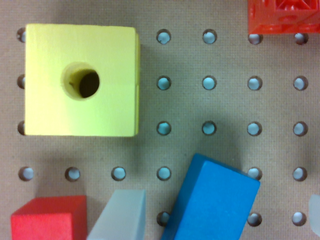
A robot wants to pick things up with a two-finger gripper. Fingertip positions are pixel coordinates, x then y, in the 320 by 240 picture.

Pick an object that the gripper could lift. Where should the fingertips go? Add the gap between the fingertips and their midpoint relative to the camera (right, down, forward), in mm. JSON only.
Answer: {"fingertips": [[23, 83], [159, 86]], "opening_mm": 71, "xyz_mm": [-36, -18, 162]}

